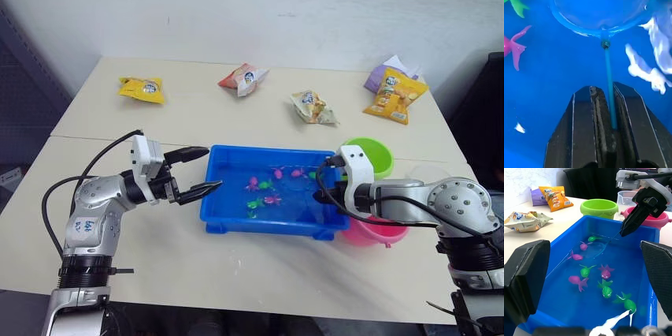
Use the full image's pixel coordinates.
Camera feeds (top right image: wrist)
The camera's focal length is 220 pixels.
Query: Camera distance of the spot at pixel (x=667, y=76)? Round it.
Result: 5 in.
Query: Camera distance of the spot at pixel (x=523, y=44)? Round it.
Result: 6 in.
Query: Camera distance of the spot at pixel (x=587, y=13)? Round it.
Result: 6 in.
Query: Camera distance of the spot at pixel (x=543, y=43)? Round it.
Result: 6 in.
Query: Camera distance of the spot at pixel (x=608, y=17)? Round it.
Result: 5 in.
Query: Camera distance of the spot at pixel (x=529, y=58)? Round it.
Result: 6 in.
